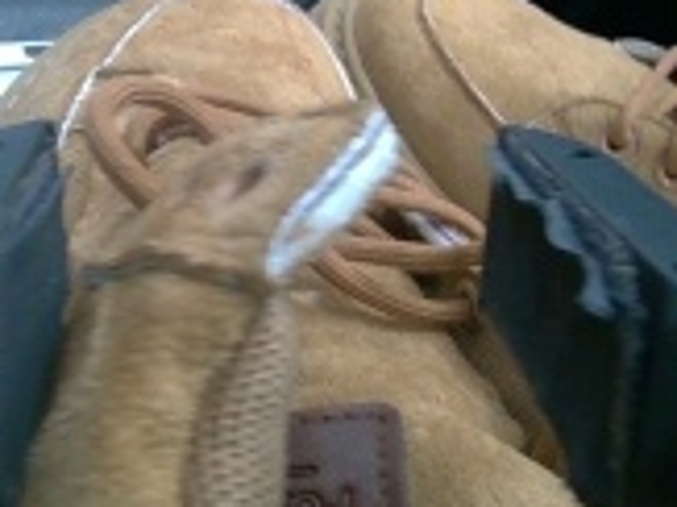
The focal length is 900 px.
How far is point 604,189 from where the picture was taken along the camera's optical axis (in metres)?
0.097

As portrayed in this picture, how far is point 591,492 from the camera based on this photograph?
0.090 meters

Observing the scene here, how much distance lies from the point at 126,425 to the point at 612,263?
48mm

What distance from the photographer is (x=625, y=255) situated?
8.6 cm

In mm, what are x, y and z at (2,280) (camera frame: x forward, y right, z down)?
(77, -30, 2)

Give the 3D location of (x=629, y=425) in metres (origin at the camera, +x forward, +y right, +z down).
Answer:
(0.085, 0.025, 0.015)

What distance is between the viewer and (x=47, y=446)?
85mm

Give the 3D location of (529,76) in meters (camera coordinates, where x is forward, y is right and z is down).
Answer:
(0.283, 0.057, -0.054)

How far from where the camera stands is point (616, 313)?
3.27 inches

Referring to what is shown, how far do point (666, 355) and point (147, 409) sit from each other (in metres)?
0.048

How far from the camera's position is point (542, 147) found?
107mm

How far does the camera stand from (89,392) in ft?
0.287

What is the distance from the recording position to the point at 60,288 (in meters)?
0.094

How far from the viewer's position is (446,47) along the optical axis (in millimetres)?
283
